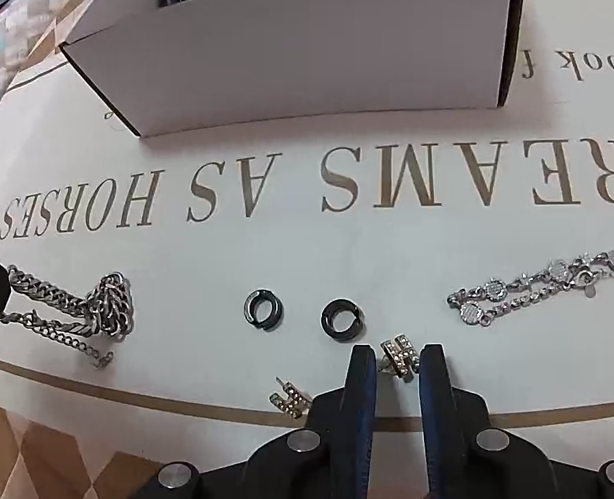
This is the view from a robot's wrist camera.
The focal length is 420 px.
Prompt: Work out which of the surface at 273,396 and the surface at 97,263 is closer to the camera. Format: JSON
Response: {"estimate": "surface at 273,396"}

Prompt: What depth does the camera see the surface at 251,283 at? Report lengths in centimetres. Format: JSON
Response: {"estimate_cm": 15.4}

Prompt: Taking 8.3 centimetres as the threshold, is the surface at 355,364 beyond it from the camera? Format: JSON
Response: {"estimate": true}

Prompt: Quick one: depth of the surface at 249,359? Report lengths in centimetres. Format: JSON
Response: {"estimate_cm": 14.3}

Prompt: how far away is the surface at 97,263 from the surface at 355,364
Report lengths in centimetres. Format: JSON
Response: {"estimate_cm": 13.6}

Prompt: what depth is the surface at 480,85 at
Report lengths in centimetres. Format: JSON
Response: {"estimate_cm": 14.1}

Prompt: Please report the distance between the lens and the surface at 185,352. Report lengths in centimetres. Format: JSON
Response: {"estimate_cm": 15.2}

Prompt: What's the 3D distance the surface at 273,396 to the surface at 185,352? Report lengths in centimetres. Format: JSON
Response: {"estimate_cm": 4.0}

